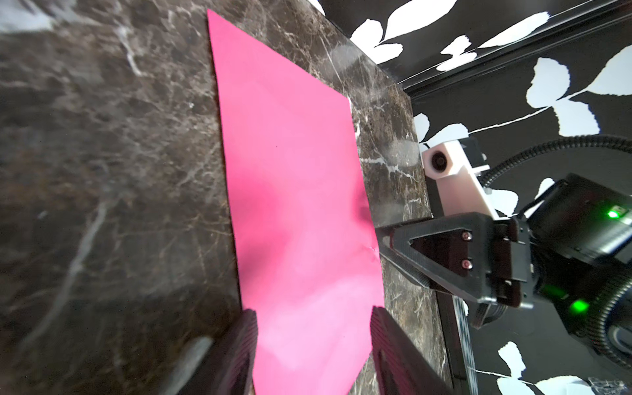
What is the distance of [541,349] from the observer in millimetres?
527

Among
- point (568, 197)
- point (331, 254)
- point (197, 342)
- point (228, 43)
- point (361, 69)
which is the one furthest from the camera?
point (361, 69)

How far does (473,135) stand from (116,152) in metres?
0.674

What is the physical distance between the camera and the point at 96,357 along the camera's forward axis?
61mm

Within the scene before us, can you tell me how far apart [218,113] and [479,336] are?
0.808 metres

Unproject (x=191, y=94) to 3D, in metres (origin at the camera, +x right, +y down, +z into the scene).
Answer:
(-0.050, -0.038, 0.094)

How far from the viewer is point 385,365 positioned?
8.1cm

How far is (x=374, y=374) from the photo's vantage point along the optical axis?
0.605 feet

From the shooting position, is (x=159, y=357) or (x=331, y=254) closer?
(x=159, y=357)

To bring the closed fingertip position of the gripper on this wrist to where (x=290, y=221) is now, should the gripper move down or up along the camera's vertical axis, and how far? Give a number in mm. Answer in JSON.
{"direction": "up", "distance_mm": 34}

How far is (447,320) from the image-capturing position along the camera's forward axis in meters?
0.426

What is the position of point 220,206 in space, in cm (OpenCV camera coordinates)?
(-3.9, 0.6, 9.6)

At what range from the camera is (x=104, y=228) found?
6.6cm

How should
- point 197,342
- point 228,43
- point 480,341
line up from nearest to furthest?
point 197,342, point 228,43, point 480,341

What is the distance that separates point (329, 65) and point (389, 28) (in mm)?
182

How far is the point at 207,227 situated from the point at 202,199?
11 millimetres

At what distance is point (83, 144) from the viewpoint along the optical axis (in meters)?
0.065

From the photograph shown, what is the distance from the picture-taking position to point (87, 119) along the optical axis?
0.066 m

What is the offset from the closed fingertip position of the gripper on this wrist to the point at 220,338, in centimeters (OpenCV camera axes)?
(-3.6, 0.4, -0.7)

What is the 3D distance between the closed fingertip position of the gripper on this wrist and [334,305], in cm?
6.3

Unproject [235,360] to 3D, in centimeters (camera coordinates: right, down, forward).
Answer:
(-2.4, 5.0, 7.1)

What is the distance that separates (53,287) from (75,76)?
0.056 m

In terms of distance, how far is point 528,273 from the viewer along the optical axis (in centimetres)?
15.2

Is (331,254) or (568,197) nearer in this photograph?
(331,254)

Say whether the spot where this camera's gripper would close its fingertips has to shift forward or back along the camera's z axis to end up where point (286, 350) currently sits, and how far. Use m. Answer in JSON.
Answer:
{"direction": "forward", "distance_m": 0.018}

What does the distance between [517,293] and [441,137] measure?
0.520 m

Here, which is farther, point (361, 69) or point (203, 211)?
point (361, 69)
